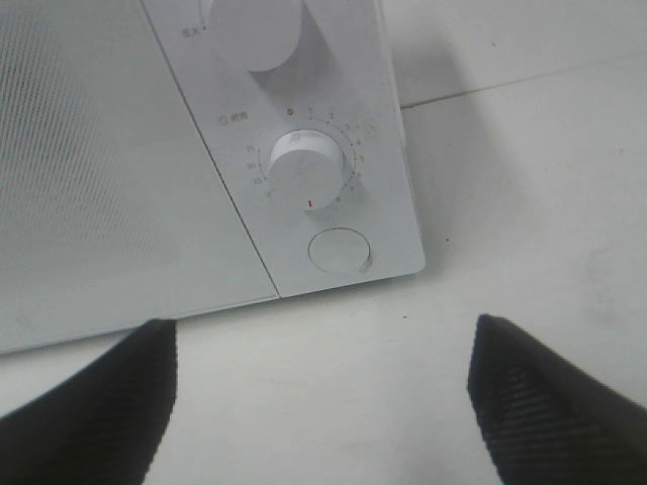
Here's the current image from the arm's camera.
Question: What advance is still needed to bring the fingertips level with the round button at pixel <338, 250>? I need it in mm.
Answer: The round button at pixel <338, 250>: 162 millimetres.

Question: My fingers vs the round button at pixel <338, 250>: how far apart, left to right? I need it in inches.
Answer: About 0.5 inches right, I think.

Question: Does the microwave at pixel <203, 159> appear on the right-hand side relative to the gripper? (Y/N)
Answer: N

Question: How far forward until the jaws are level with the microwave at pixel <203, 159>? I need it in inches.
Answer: 5.8 inches forward.

